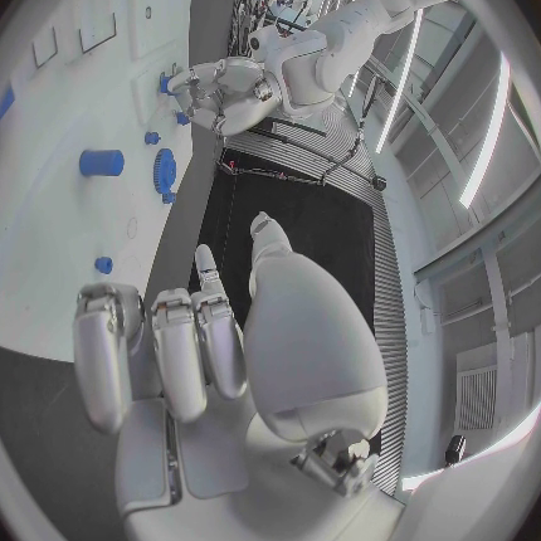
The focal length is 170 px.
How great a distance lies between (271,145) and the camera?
1.11 m

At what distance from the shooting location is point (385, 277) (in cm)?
131.9

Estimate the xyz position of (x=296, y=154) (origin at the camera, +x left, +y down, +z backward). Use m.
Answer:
(-0.201, -0.704, -1.163)

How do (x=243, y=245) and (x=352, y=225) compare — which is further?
(x=352, y=225)

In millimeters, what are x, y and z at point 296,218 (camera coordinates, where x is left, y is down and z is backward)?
(-171, -274, -1087)

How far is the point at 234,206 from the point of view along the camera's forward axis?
97.8 cm

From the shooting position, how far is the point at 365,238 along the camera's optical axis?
1.26 metres

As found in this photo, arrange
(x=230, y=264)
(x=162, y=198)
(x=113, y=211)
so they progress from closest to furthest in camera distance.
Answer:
(x=113, y=211) → (x=162, y=198) → (x=230, y=264)

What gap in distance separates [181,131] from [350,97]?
14.095 ft

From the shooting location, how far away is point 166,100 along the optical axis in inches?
6.93

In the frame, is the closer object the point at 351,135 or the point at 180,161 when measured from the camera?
the point at 180,161

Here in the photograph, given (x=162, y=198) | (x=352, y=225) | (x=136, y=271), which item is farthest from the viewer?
(x=352, y=225)

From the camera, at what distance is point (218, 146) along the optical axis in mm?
657

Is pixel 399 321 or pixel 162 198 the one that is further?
pixel 399 321

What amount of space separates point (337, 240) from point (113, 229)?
1218mm

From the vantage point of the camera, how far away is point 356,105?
2746 mm

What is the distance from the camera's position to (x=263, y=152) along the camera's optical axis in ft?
3.50

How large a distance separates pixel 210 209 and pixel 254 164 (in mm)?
374

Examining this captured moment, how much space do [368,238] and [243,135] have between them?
116.7cm

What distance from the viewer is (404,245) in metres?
1.67

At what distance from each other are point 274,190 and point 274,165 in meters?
0.14

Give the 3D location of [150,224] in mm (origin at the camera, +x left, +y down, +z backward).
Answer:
(192, -60, -226)
